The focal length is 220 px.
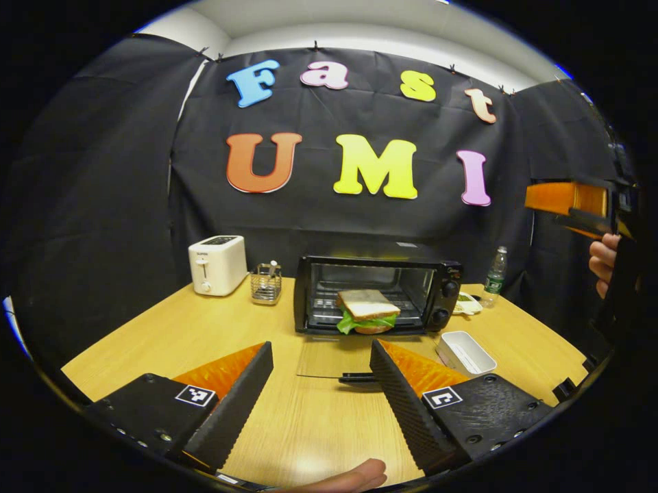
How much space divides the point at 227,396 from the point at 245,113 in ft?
3.375

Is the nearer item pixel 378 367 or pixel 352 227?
pixel 378 367

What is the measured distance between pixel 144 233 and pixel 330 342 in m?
0.781

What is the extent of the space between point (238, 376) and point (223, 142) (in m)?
0.941

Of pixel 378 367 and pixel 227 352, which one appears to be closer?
pixel 378 367

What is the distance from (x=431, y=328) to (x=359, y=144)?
2.474ft

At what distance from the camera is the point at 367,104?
2.391 ft

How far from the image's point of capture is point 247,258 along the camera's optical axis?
0.816m

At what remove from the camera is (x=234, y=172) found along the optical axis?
764 mm

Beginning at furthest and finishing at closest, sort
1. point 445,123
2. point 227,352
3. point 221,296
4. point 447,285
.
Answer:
point 445,123 > point 221,296 > point 447,285 > point 227,352

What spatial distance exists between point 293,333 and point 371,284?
0.281 m

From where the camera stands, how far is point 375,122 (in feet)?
2.443

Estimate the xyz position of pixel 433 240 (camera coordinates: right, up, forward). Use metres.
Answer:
(0.414, 0.028, 0.799)

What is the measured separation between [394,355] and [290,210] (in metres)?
0.739

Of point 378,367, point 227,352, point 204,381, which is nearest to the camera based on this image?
point 204,381

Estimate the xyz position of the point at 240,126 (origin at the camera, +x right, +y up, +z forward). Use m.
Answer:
(-0.366, 0.575, 0.734)

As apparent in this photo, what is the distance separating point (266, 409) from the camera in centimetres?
19.9

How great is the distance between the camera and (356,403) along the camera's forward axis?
0.733 ft

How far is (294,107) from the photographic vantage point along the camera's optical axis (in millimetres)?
737

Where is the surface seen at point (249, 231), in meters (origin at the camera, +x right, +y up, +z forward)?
(-0.306, 0.065, 0.800)

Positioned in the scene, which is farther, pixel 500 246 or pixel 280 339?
pixel 500 246

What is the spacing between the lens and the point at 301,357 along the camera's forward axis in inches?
13.35

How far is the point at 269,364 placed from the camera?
127 millimetres
